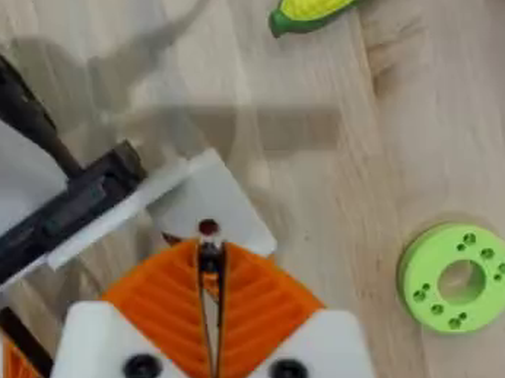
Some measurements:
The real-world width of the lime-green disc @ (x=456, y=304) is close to 9 cm.
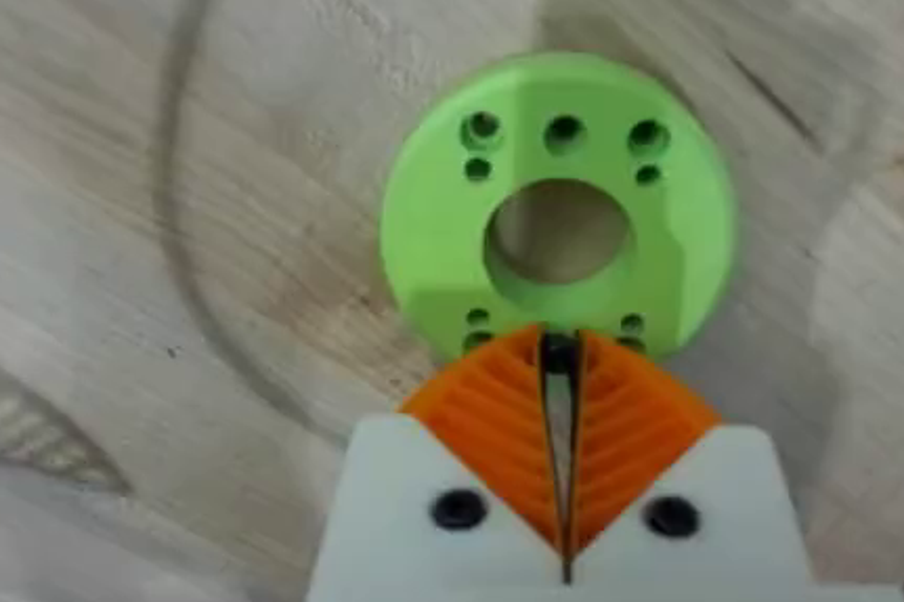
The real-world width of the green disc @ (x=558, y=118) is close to 8 cm.
